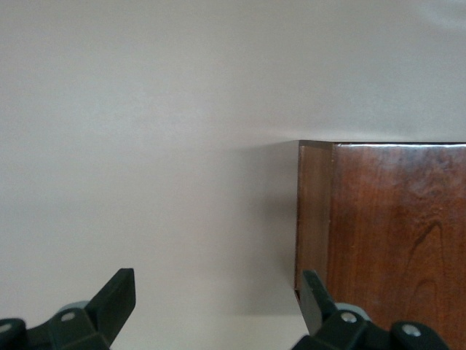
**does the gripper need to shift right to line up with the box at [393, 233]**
yep

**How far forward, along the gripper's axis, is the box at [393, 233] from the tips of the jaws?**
roughly 24.4 cm

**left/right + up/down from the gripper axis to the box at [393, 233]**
right: 24.2 cm / down: 4.1 cm

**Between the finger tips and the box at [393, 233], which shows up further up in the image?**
the box at [393, 233]

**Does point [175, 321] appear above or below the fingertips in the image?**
below

